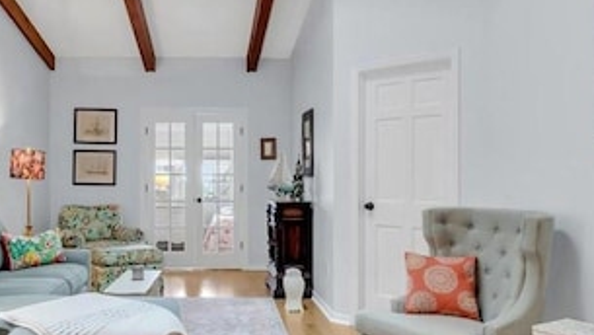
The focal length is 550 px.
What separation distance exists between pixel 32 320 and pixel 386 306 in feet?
9.12

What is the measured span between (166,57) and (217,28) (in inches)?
38.0

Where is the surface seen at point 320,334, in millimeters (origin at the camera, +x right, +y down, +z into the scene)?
(150, 1252, 4254)

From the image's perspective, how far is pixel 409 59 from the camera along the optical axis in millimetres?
4161

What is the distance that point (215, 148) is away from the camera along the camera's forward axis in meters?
6.84

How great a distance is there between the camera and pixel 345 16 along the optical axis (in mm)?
4501

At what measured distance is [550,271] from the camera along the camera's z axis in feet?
10.5

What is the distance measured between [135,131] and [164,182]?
2.38 ft

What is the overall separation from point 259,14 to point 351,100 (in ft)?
5.50

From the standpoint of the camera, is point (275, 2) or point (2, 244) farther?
point (275, 2)

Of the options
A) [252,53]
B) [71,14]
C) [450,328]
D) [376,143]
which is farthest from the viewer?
[252,53]

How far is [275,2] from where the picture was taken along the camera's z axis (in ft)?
18.4

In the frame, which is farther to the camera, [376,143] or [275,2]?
[275,2]

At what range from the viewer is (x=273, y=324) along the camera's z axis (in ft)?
14.5

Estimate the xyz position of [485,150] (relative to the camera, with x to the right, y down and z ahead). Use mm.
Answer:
(1166, -105, 3800)

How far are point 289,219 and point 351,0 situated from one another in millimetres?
2099

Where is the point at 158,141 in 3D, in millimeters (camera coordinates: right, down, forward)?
(-1739, -329, 6725)

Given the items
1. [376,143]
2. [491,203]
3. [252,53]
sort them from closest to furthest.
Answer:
[491,203] → [376,143] → [252,53]

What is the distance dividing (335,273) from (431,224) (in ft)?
4.48

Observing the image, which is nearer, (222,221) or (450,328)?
(450,328)

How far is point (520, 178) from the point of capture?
3452 millimetres

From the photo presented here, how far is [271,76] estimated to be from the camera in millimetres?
7010

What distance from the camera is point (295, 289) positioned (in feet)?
16.1
